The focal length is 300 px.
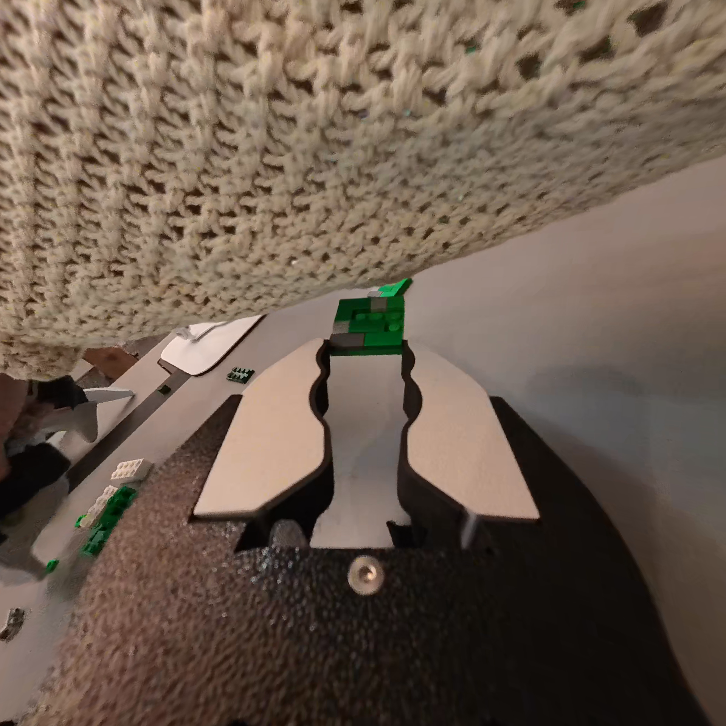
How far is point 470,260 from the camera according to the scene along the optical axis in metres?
0.269

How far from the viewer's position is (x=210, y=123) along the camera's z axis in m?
0.071

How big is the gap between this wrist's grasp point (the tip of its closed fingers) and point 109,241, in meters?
0.098

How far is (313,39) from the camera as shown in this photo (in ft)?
0.199

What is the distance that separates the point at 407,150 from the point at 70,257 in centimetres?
11.2

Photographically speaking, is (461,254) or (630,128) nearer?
(630,128)

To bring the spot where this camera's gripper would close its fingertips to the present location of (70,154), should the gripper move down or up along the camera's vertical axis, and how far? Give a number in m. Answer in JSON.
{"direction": "up", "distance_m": 0.045}

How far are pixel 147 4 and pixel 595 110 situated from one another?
0.093 meters

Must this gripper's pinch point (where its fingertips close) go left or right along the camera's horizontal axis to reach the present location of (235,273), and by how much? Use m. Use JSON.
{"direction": "left", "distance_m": 0.043}

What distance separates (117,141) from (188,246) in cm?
2.7

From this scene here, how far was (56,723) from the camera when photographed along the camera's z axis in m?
0.038

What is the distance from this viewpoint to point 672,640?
0.302 ft

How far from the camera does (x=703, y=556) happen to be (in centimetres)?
10.0

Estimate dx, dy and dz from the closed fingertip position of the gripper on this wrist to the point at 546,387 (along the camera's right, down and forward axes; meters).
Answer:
(0.097, 0.022, 0.018)

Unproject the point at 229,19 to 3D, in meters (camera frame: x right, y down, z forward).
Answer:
(-0.026, -0.067, 0.060)

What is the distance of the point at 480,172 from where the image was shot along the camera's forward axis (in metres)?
0.077

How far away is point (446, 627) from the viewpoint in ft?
0.144

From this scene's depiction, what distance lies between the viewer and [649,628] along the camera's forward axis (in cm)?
4.7

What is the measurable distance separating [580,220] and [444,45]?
0.241m

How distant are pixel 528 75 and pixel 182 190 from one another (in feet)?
0.278

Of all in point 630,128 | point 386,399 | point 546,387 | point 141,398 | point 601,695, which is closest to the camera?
point 601,695

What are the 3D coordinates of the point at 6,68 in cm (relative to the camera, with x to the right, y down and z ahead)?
(-8.1, -6.7, 6.9)

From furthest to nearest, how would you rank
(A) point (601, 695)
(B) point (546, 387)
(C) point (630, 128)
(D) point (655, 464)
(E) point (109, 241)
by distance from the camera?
(B) point (546, 387)
(D) point (655, 464)
(E) point (109, 241)
(C) point (630, 128)
(A) point (601, 695)

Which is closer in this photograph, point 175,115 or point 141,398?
point 175,115

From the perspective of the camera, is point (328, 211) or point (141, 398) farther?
point (141, 398)

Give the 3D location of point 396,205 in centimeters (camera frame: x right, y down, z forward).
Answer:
(0.9, -4.4, 8.5)

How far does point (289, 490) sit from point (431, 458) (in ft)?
0.111
